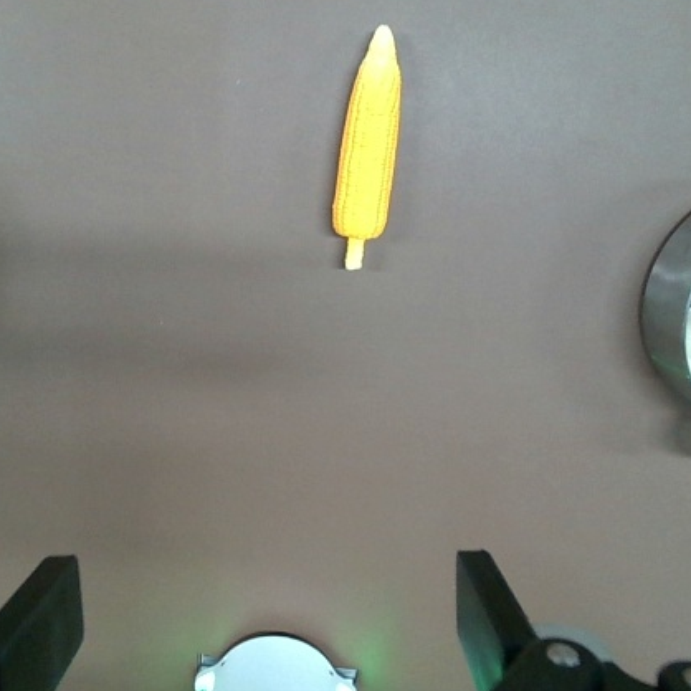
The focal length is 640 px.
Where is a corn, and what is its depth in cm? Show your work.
Location: (372, 118)
Edges: (352, 267), (385, 27)
Size in pixels = √((385 − 352)² + (267 − 27)²) = 242 px
Actual size ≈ 20.6 cm
Depth = focal length × actual size ÷ size in pixels = 640 × 20.6 ÷ 242 = 54.5 cm
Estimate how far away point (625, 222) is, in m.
0.591
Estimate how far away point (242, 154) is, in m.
0.590
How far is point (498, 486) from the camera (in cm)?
67.0
